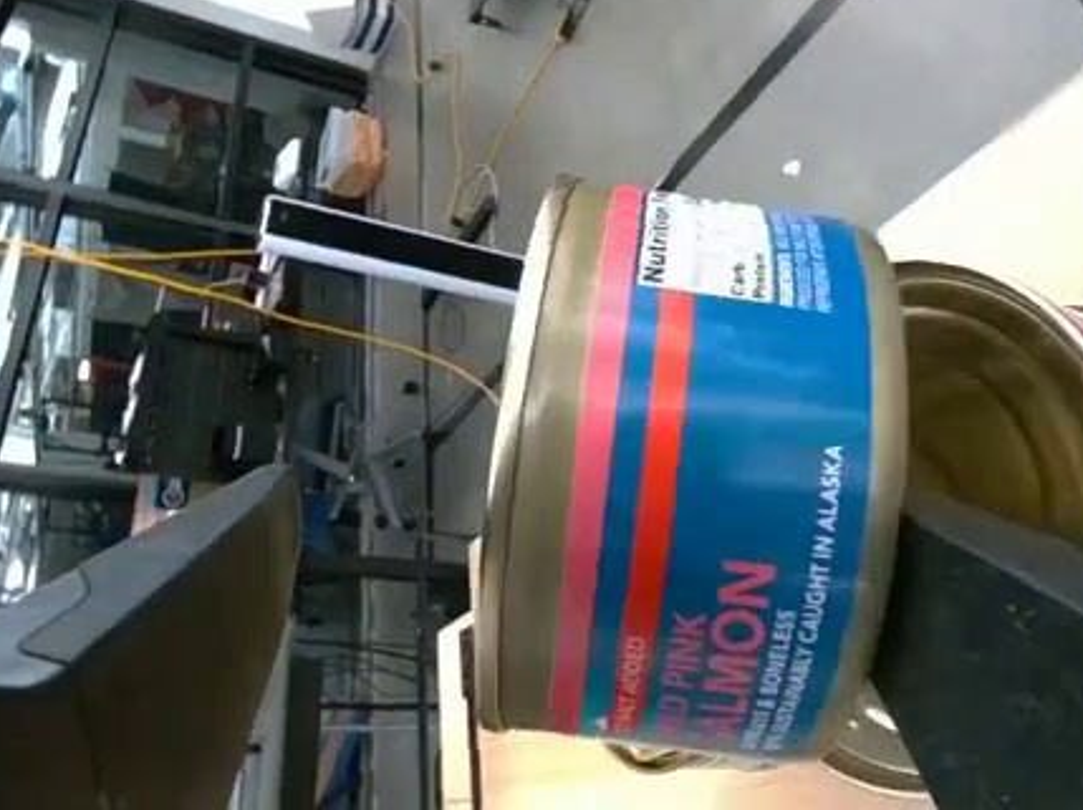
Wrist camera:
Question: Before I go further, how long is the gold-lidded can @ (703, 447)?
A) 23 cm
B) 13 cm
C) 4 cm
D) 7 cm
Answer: D)

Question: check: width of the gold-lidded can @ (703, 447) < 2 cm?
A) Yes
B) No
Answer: B)

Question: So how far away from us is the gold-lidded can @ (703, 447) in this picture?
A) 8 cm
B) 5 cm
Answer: A)

